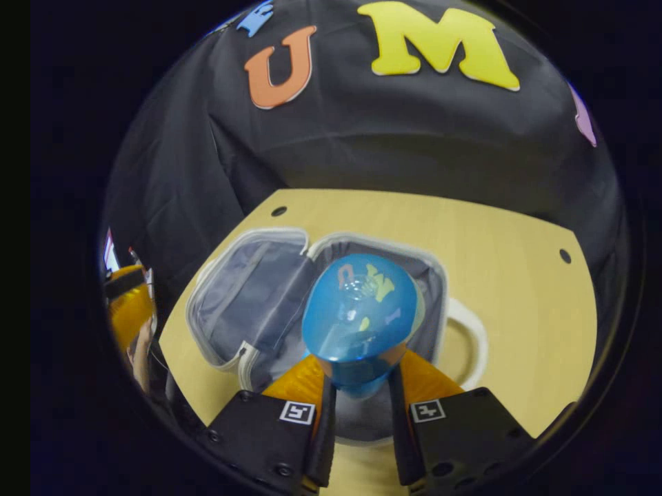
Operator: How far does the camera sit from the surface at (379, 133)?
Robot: 52.7 cm.
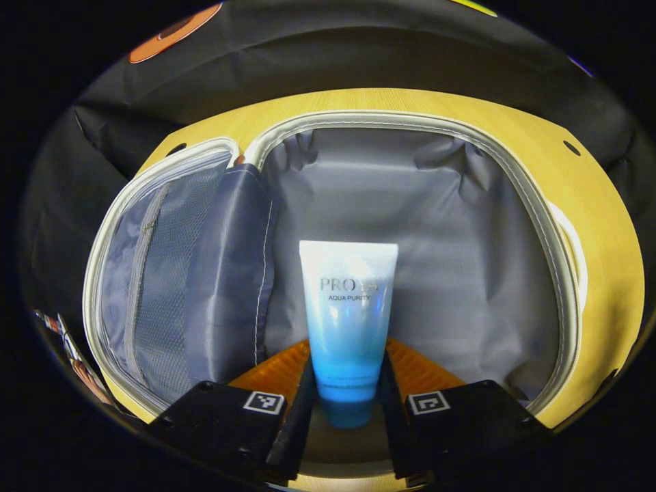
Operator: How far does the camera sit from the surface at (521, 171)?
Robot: 10.4 cm.
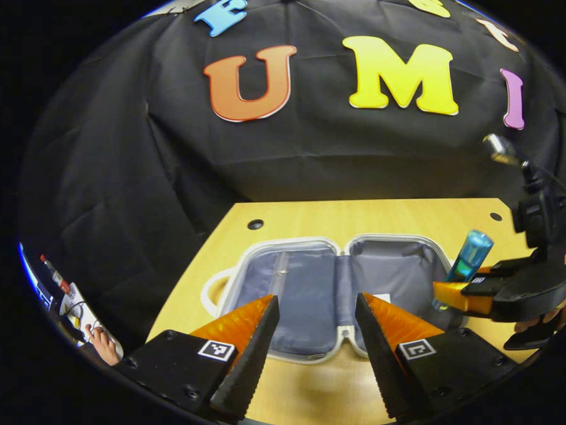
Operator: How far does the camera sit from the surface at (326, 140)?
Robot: 53.5 cm.
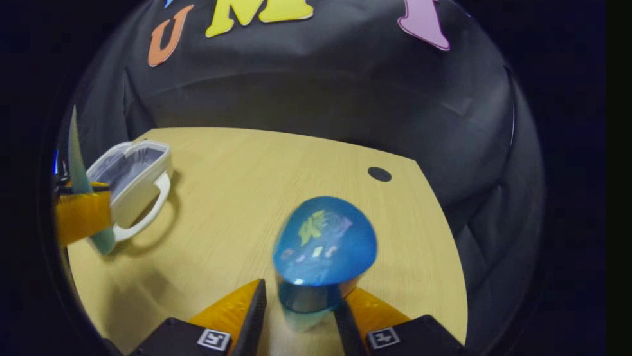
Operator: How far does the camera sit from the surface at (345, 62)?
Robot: 48.8 cm.
